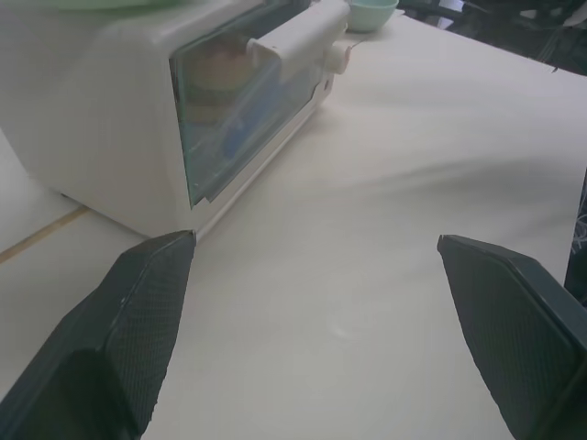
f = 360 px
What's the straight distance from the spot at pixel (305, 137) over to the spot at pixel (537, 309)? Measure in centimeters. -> 36.6 cm.
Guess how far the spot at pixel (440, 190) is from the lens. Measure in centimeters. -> 37.4 cm.
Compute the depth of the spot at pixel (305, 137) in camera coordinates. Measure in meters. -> 0.410 m.
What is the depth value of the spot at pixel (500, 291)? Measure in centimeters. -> 7.3 cm.
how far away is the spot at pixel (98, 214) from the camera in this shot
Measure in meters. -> 0.298 m.
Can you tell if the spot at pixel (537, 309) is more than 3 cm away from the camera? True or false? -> True.
